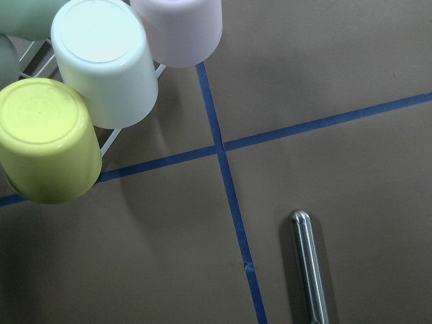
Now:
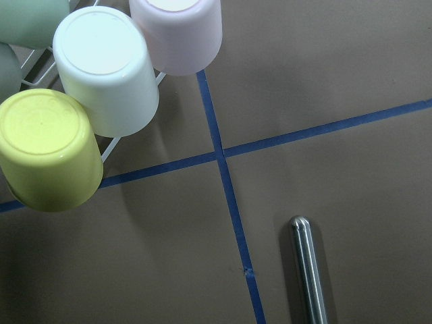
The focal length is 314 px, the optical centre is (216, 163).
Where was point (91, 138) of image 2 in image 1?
[90, 129]
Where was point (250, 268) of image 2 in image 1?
[250, 263]
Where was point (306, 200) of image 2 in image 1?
[307, 194]
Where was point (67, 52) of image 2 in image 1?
[65, 40]
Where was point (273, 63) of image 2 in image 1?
[273, 56]
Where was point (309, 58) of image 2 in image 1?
[309, 51]
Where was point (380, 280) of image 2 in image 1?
[381, 274]
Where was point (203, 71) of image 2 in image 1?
[203, 64]
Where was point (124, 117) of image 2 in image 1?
[123, 107]
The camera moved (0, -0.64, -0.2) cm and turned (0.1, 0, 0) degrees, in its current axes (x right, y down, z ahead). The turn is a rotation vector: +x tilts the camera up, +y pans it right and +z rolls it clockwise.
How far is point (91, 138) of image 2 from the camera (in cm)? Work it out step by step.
Match in image 1: (90, 129)
Lens distortion: small
Corrected for the turn = (90, 129) rotated by (-0.1, 0, 0) degrees = (90, 130)
Parallax in y = 130 - 138 = -8 px, too small to triangulate
Estimated depth: about 21.8 cm
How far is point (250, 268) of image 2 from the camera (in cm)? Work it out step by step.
Match in image 1: (250, 263)
Lens distortion: small
Corrected for the turn = (250, 263) rotated by (-0.1, 0, 0) degrees = (250, 264)
Parallax in y = 264 - 268 = -4 px, too small to triangulate
Estimated depth: about 34.6 cm
